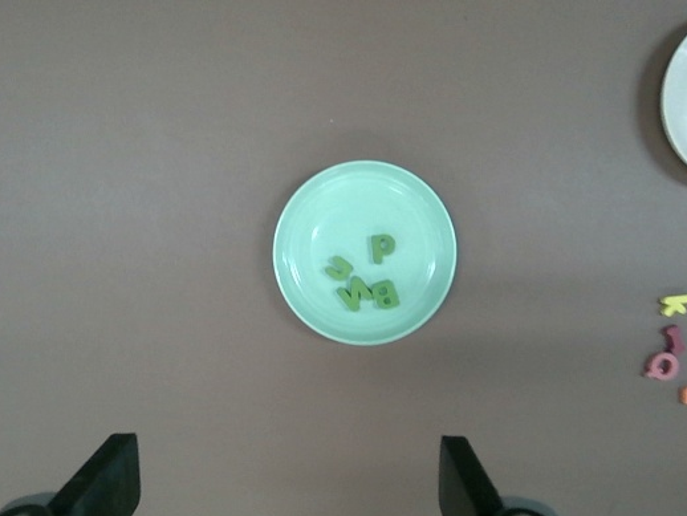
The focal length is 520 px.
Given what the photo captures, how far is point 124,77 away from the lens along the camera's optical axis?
21.81 inches

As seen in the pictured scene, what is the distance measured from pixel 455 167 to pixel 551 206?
0.12m

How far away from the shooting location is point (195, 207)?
0.57 m

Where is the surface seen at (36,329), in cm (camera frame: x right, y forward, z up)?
(-34.7, 56.0, -8.1)

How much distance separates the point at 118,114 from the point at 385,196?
30.7 centimetres

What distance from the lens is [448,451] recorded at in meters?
0.14

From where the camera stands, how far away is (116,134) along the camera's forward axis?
556 millimetres

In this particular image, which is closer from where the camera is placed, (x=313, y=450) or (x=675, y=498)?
(x=313, y=450)

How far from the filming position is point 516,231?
600mm

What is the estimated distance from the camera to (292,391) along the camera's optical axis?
588mm

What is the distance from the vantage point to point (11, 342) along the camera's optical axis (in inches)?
21.97

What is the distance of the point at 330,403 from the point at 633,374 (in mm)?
363

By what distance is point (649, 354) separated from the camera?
622mm

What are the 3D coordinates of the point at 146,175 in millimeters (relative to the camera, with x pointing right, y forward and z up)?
(-218, 562, 91)

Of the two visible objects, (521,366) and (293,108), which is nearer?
(293,108)

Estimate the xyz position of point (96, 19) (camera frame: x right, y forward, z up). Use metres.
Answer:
(-0.269, 0.549, 0.259)

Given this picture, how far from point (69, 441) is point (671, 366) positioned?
0.71m

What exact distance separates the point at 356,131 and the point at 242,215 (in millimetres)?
158

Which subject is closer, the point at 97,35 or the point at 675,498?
the point at 97,35

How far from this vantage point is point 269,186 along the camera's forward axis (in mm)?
574

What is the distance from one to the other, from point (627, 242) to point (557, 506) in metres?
0.33
